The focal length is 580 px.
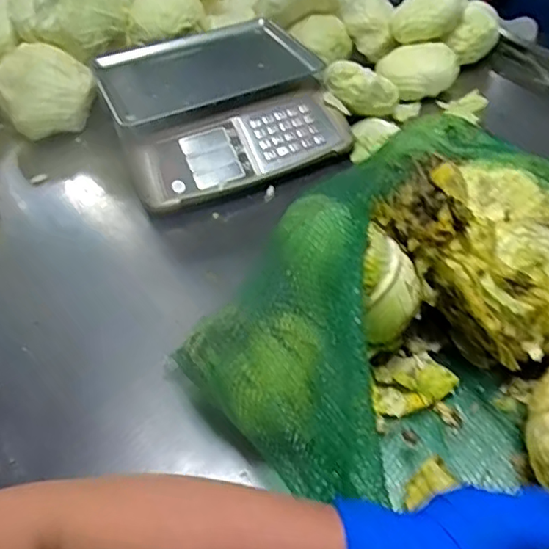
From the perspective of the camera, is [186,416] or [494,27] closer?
[186,416]

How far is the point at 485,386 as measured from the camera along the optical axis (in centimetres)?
61.3

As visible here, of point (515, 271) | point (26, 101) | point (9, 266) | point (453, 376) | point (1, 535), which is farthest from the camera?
point (26, 101)

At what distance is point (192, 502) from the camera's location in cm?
34.4

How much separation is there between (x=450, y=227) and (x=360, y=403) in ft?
0.69

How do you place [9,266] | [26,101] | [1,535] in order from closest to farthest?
[1,535], [9,266], [26,101]

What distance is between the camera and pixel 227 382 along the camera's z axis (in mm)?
544

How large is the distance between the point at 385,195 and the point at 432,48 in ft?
1.86

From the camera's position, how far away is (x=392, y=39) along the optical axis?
106.7 cm

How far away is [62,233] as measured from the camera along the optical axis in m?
0.89

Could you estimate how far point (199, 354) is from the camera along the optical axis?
568 millimetres

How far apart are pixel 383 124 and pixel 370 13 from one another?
0.25 meters

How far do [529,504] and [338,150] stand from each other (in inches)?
25.40

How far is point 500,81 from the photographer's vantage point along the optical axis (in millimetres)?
1071

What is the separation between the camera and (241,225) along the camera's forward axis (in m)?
0.91

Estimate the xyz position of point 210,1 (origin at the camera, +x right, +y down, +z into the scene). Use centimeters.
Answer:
(-14.6, -62.0, 131.3)

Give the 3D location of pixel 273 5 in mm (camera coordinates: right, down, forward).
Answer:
(-2, -512, 1102)

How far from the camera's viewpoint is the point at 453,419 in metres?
0.59

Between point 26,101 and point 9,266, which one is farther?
point 26,101

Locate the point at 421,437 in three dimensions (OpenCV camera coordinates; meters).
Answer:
(0.145, 0.161, 0.572)

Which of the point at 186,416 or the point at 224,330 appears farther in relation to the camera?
the point at 186,416

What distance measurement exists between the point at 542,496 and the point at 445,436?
0.18 m

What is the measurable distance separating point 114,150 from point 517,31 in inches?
69.90
